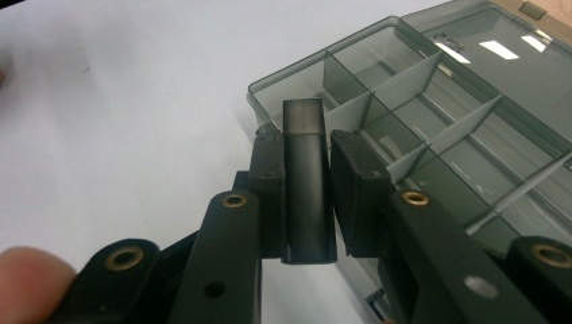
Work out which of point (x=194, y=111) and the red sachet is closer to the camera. Not in this picture.
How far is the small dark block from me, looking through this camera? 0.101 metres.
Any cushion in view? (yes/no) No.
